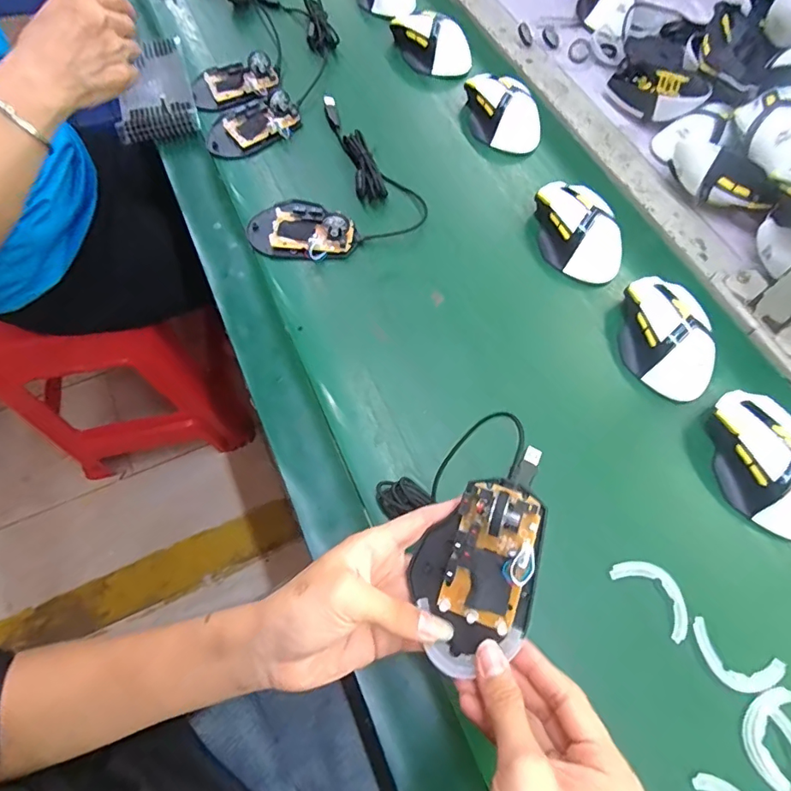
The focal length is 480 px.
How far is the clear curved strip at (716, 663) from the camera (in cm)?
34.6
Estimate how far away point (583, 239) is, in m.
0.465
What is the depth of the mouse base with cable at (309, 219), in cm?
50.3
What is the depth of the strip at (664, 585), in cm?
36.1
